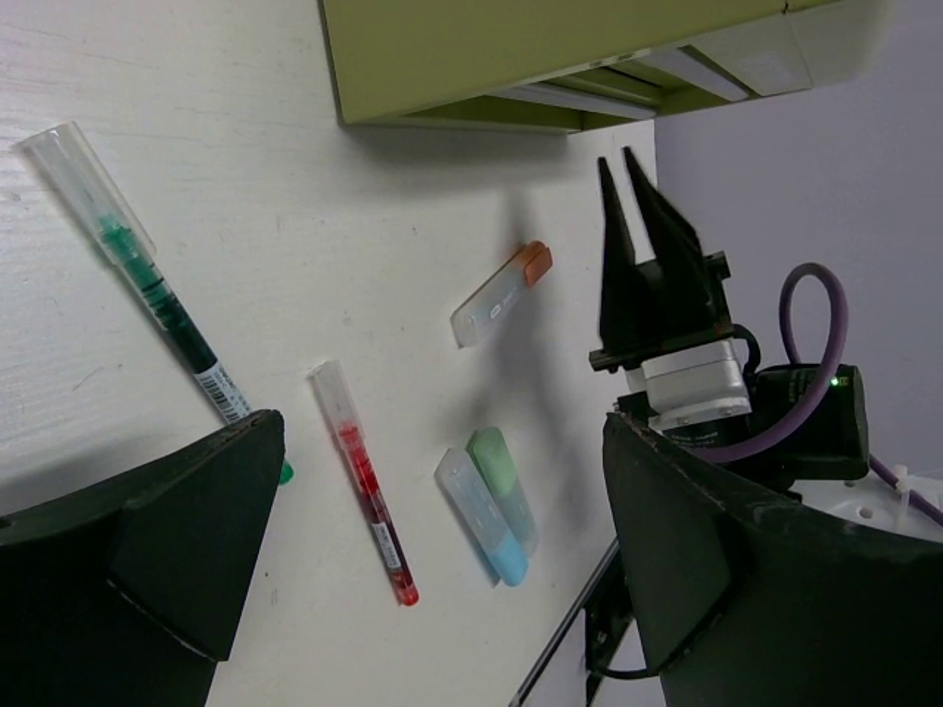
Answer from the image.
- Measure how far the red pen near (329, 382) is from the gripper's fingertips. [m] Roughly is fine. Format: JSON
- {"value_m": 0.12}
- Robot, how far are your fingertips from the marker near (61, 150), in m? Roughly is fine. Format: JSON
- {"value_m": 0.13}
